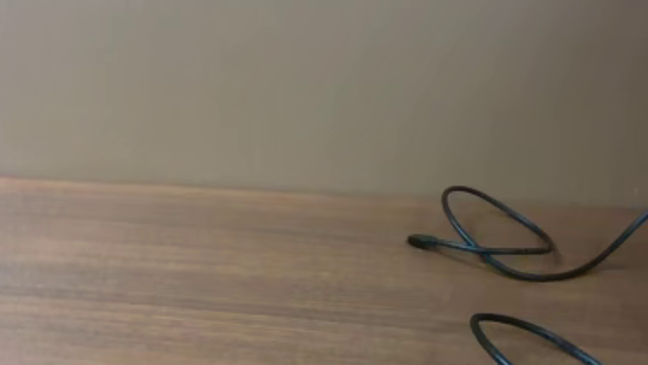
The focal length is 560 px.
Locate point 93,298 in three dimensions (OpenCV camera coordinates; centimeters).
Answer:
(-18.3, 9.2, 43.0)

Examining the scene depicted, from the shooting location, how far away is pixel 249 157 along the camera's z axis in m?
0.63

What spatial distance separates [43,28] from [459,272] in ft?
1.60

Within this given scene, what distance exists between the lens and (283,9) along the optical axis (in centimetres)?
56.9

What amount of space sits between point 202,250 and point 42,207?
20.1 cm

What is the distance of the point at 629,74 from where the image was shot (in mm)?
588

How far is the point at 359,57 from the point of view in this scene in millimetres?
586

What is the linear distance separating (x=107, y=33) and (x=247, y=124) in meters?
0.17

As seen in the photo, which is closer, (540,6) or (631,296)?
(631,296)

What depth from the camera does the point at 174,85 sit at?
0.60 m

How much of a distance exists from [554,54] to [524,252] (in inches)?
8.07

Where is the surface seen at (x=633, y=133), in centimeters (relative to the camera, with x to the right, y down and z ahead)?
(32.6, -5.1, 61.3)

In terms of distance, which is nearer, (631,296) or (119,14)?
(631,296)

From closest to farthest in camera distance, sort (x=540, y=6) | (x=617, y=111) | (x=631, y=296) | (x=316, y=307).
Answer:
(x=316, y=307)
(x=631, y=296)
(x=540, y=6)
(x=617, y=111)

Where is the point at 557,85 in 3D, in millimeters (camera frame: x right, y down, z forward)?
(238, -99, 593)

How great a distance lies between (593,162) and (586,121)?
0.161ft

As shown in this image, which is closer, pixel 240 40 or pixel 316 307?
pixel 316 307

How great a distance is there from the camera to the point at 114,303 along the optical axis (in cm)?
42.6

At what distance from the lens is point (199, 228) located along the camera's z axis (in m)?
0.55

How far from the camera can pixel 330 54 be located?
58.5 cm

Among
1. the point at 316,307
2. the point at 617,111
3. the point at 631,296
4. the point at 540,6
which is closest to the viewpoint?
the point at 316,307

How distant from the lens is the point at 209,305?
431 mm

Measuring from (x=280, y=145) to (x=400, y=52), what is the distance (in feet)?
0.53
